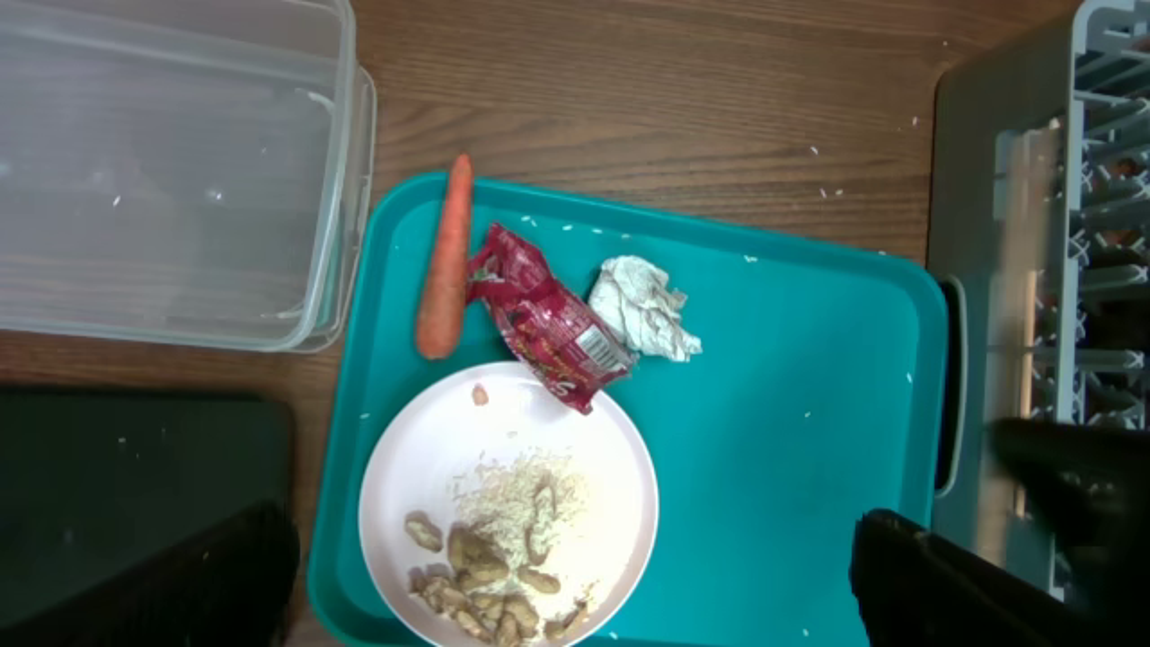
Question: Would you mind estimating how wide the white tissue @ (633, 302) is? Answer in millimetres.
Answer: 44 mm.

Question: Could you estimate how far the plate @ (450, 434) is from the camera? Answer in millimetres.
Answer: 375 mm.

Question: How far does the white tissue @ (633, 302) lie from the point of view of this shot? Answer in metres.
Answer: 0.363 m.

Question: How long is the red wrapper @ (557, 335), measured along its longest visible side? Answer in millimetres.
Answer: 117 mm.

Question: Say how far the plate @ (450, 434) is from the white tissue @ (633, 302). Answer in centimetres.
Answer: 14.4 cm.

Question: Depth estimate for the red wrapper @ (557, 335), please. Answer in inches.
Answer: 14.8 in.

